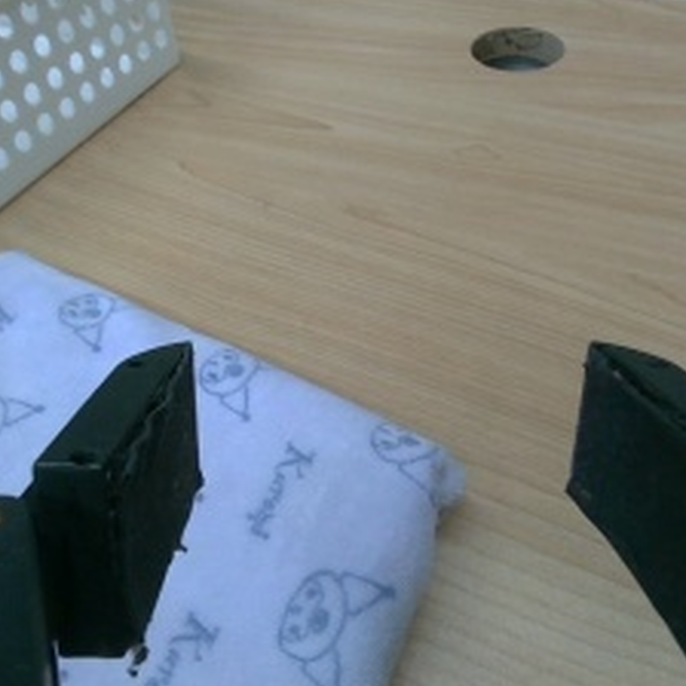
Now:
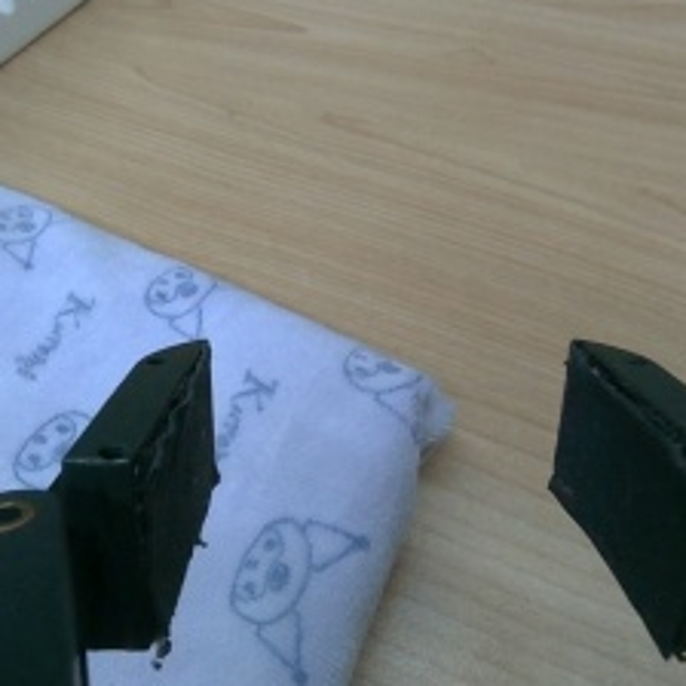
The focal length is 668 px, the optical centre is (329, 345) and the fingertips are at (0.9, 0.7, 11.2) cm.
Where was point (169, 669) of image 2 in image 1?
out of view
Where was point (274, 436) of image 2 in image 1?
[313, 500]
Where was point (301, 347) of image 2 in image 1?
[334, 422]
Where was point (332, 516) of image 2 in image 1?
[364, 568]
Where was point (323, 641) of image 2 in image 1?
[358, 675]
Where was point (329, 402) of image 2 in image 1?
[359, 471]
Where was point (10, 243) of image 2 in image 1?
[81, 328]
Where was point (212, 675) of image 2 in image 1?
out of view
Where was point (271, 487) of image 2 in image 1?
[311, 544]
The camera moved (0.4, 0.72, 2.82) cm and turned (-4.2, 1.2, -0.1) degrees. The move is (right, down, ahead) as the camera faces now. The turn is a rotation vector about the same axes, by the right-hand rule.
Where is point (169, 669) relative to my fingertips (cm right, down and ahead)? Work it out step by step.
Match in image 1: out of view, so can't triangulate
Estimated depth ~ 12.1 cm
Right of the camera = (x - centre x) * depth / focal length = (169 - 329) * 12.1 / 668 = -2.9 cm
Down from the camera = (y - centre y) * depth / focal length = (669 - 345) * 12.1 / 668 = 5.9 cm
From the fingertips = (right, down, depth) - fingertips = (-2.9, 5.9, 12.1) - (0.9, 0.7, 11.2) = (-3.8, 5.2, 0.9) cm
Between the fingers? no
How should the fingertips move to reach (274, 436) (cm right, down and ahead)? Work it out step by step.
Match in image 1: (313, 500)
Lens distortion: small
With the camera's turn undone = (313, 500) rotated by (4.2, -1.2, 0.1) degrees = (299, 449)
Disparity in x = 299 - 274 = 25 px
Pixels from centre = 299 - 329 = -30 px
Depth = (focal length * move right - pixels from centre * move ahead) / disparity = (668 * 0.4 - (-30) * 2.82) / 25 = (267.2 - (-84.6)) / 25 = 351.8 / 25 = 14.1 cm
Right of the camera = (x - centre x) * depth / focal length = (274 - 329) * 14.1 / 668 = -1.2 cm
Down from the camera = (y - centre y) * depth / focal length = (436 - 345) * 14.1 / 668 = 1.9 cm
From the fingertips = (right, down, depth) - fingertips = (-1.2, 1.9, 14.1) - (0.9, 0.7, 11.2) = (-2.1, 1.2, 2.9) cm
Between the fingers? no
